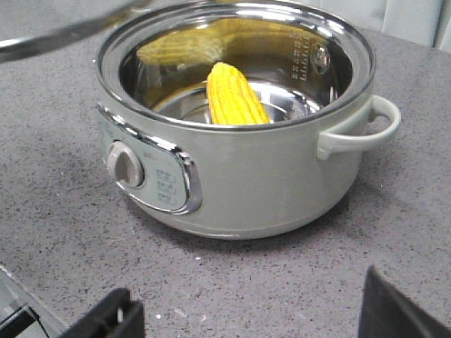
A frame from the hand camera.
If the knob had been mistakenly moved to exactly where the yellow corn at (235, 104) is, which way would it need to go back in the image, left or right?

Left.

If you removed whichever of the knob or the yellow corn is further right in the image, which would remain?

The knob.

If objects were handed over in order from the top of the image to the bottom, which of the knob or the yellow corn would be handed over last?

The knob.

